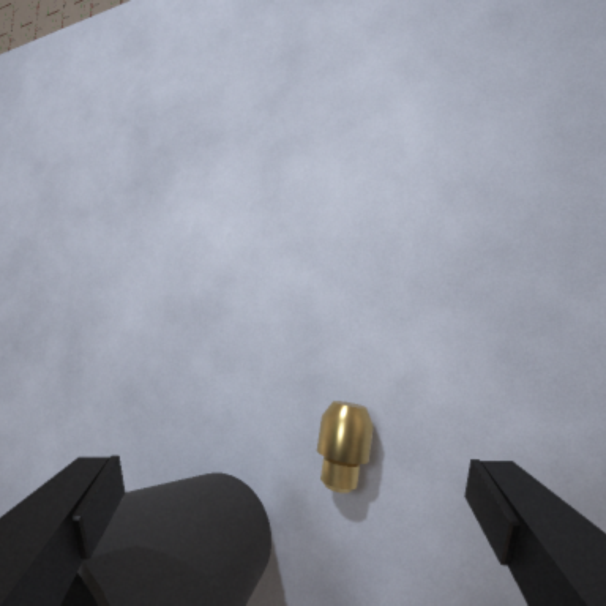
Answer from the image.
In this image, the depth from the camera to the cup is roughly 123 mm.
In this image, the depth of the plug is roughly 163 mm.
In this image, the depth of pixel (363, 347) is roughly 190 mm.
